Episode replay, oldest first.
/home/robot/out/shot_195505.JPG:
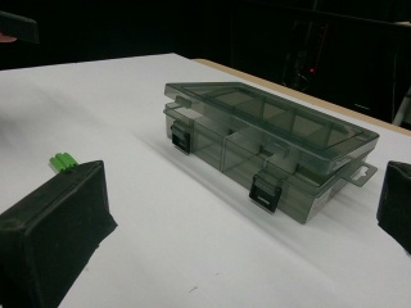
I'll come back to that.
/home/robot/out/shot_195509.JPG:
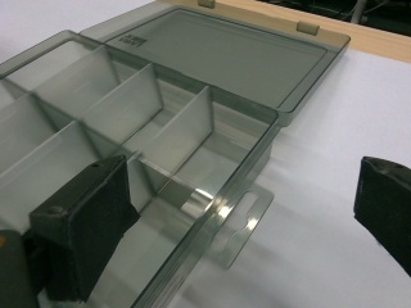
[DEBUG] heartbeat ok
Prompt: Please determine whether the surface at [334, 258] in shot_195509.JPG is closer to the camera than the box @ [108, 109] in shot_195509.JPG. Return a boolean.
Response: true

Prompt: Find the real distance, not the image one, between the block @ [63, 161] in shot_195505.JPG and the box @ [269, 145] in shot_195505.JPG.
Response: 19.7 cm

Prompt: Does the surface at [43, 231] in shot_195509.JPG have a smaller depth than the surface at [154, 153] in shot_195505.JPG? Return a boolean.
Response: true

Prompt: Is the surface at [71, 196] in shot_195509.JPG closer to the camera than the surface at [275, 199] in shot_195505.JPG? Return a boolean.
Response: true

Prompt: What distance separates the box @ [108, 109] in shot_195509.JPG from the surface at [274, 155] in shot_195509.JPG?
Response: 11.2 cm

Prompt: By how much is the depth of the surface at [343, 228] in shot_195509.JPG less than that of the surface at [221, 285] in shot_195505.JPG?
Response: 2.9 cm

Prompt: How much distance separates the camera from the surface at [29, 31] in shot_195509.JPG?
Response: 32.8 cm

